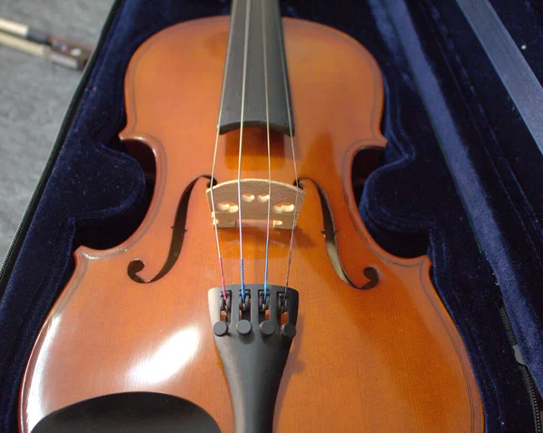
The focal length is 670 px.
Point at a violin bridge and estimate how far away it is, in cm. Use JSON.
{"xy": [255, 202], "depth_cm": 30.7}
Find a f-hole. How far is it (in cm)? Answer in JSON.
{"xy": [334, 243], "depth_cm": 32.0}
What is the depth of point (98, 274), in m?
0.300
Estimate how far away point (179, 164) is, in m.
0.343
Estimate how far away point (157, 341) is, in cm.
28.0
